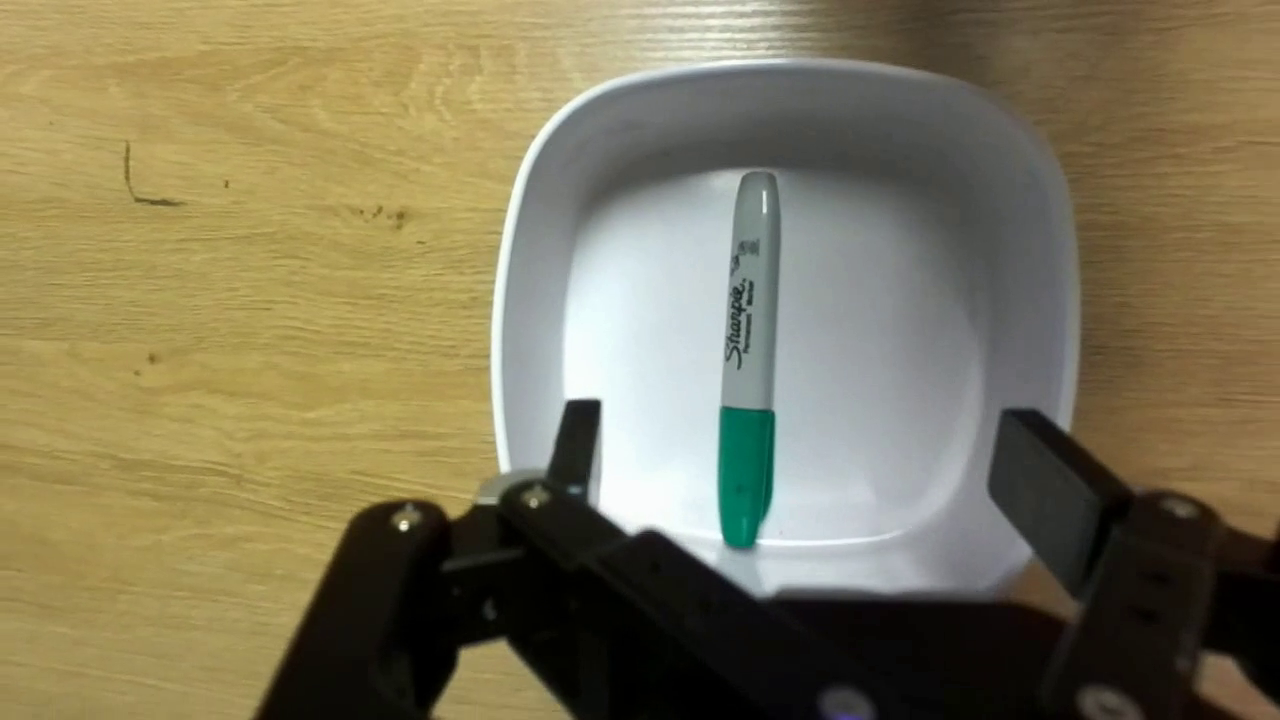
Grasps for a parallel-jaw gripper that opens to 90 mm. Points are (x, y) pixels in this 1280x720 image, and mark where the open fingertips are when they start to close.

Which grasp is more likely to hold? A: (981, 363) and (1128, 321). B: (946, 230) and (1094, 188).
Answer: B

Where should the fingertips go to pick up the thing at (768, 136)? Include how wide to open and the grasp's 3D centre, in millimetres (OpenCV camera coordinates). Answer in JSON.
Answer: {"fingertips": [[778, 39], [778, 163]], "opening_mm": 41, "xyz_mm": [46, -89, 252]}

